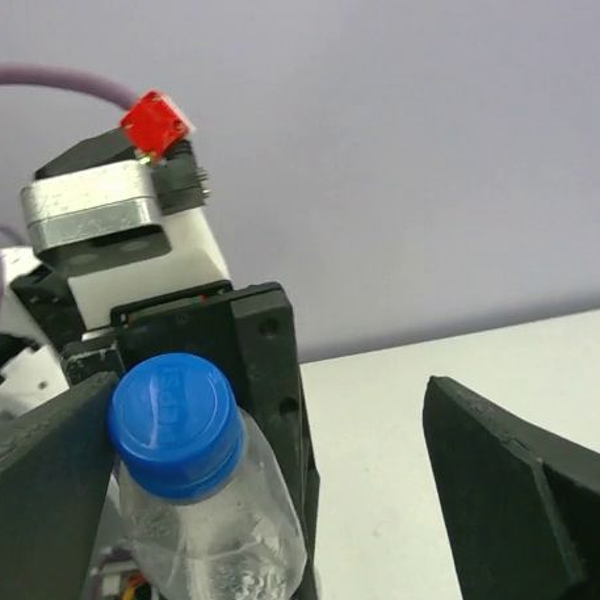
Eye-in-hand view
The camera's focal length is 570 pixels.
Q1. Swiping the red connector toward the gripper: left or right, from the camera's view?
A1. Right.

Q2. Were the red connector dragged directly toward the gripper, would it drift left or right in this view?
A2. Right.

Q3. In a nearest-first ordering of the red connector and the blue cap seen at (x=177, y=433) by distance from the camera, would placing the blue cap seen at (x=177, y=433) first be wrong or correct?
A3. Correct.

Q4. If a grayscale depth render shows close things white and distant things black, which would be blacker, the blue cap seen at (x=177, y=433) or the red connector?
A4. The red connector.

